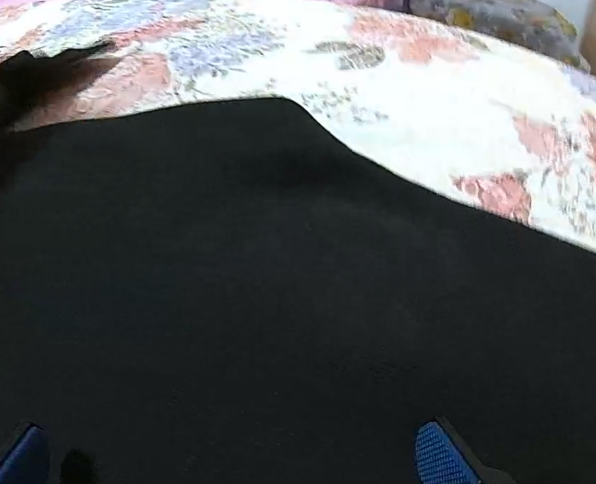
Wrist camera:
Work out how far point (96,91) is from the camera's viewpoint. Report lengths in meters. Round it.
~0.27 m
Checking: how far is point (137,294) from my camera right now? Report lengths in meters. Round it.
~0.13 m
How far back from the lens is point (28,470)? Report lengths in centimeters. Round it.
~8 cm
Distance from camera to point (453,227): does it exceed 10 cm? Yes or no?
Yes
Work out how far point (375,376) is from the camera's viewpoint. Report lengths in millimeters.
~117 mm
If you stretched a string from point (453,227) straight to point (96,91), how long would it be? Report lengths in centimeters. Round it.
~25 cm
